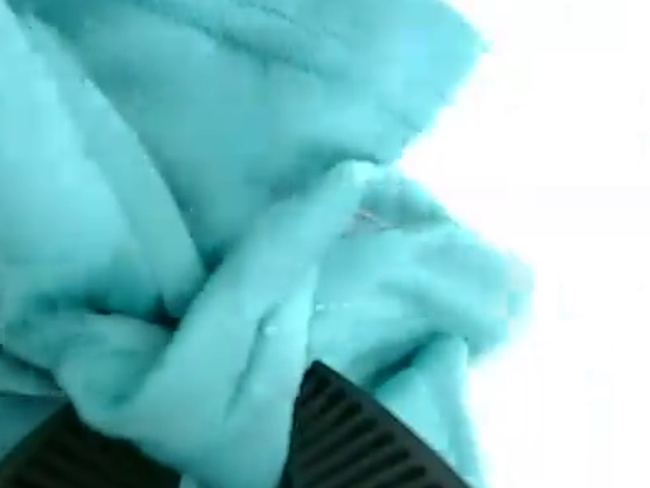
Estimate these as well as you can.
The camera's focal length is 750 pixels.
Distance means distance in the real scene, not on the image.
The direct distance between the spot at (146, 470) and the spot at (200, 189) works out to 57 millimeters.
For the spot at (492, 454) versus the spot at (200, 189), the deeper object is the spot at (492, 454).
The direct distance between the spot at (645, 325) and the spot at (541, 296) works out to 24 millimeters.
